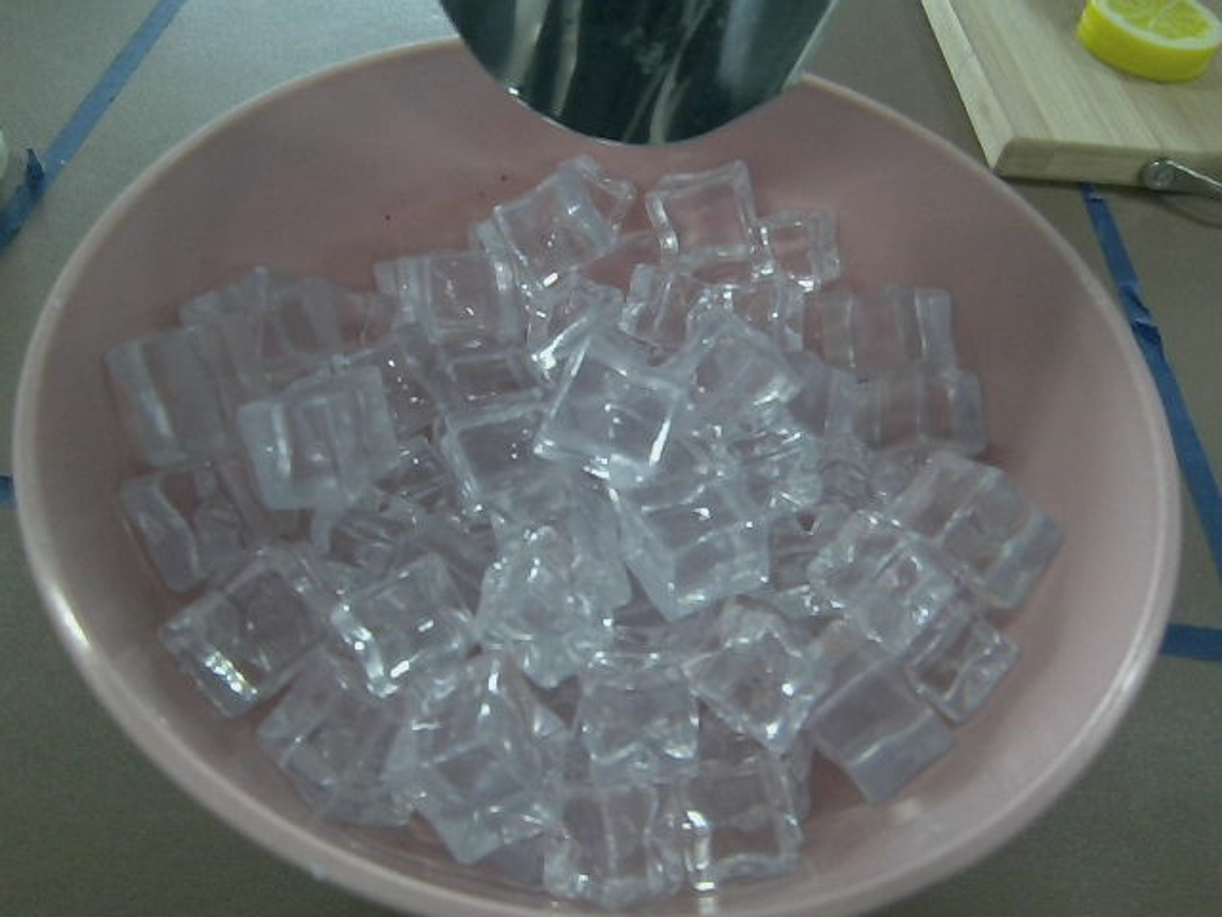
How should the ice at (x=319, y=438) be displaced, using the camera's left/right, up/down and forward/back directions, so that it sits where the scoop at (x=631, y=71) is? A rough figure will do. 0.06 m to the right / 0.06 m up / 0.04 m back
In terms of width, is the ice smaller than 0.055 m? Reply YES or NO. YES
